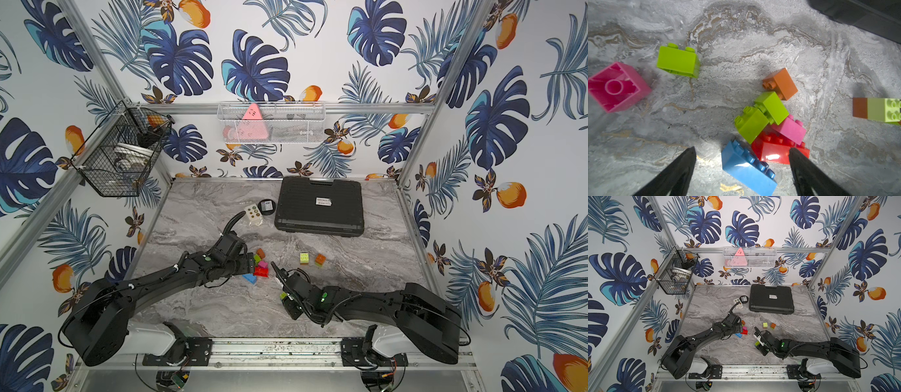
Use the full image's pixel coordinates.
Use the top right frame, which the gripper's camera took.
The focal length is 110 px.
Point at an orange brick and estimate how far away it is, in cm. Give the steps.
Location: (783, 83)
Opposite edges: (773, 74), (787, 100)
Span in pixels = √((787 - 773)² + (100 - 74)²) = 30 px
Physical span ≈ 3.3 cm
Depth = focal length · physical span / span in pixels = 110 · 3.3 / 30 = 12.1 cm
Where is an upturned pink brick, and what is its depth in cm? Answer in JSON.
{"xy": [617, 86], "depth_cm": 10.4}
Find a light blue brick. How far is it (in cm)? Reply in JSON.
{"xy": [747, 168], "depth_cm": 11.6}
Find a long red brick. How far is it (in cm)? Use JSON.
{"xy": [773, 153], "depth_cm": 12.4}
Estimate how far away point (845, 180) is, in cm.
18.5
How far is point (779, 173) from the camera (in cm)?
15.9
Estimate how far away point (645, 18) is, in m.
0.126
